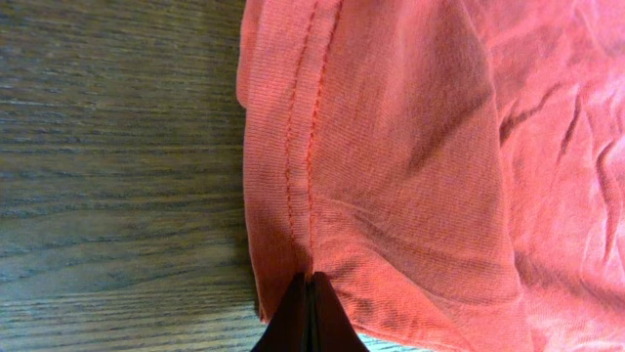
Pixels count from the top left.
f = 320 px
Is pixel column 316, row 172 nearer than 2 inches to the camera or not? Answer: No.
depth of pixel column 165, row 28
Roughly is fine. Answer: Somewhere near 3 inches.
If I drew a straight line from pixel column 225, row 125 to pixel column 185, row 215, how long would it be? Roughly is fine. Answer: Looks like 1 inch.
